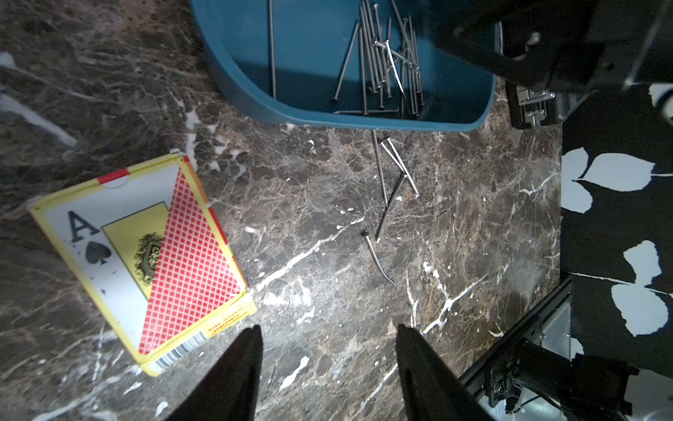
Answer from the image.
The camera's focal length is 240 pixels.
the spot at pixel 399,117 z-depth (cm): 24.0
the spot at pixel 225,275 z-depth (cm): 14.9
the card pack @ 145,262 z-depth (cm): 12.8
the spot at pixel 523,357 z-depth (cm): 39.9
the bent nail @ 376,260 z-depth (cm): 23.6
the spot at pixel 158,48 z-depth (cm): 14.0
